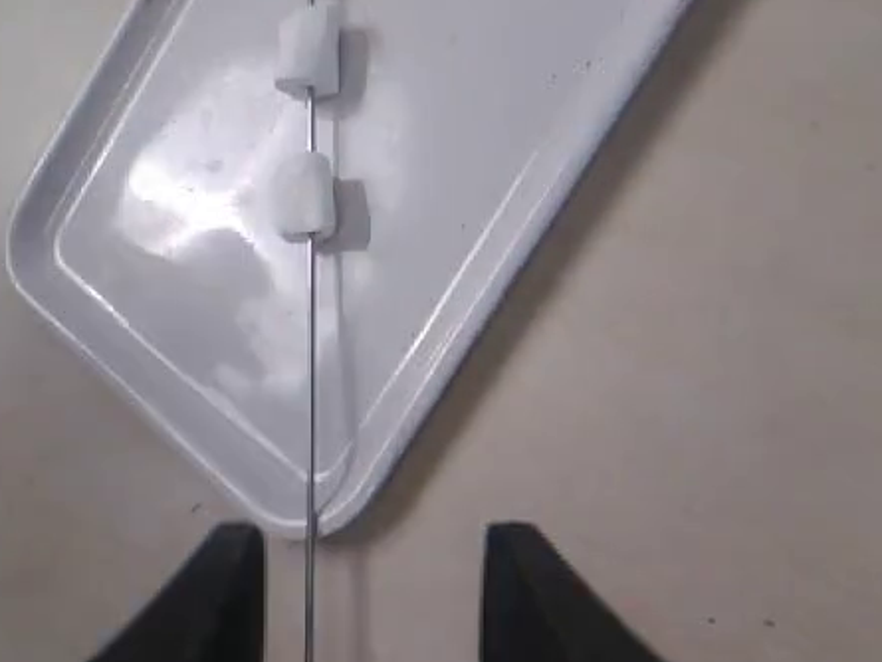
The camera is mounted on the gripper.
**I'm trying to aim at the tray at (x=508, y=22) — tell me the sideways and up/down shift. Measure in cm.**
Right: 4.2 centimetres, up: 5.6 centimetres

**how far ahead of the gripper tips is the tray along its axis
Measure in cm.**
21.2 centimetres

